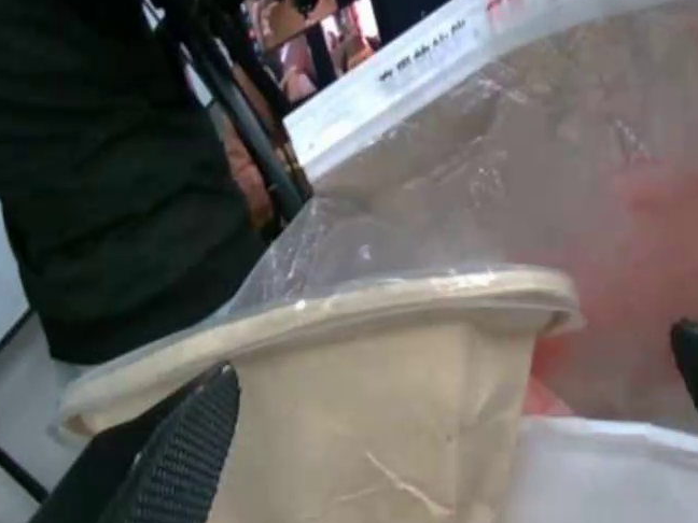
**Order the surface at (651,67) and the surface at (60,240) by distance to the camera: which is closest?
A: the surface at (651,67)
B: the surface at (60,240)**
A

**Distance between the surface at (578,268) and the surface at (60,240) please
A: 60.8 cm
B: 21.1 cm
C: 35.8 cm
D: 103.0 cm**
A

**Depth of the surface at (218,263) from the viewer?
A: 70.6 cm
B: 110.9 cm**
A

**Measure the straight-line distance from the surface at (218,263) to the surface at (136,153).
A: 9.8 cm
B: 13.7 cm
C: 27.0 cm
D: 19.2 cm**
B

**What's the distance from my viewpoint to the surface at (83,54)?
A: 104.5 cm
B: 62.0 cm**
B

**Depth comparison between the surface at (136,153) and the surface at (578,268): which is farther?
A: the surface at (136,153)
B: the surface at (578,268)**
A

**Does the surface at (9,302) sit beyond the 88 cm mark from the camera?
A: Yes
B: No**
A

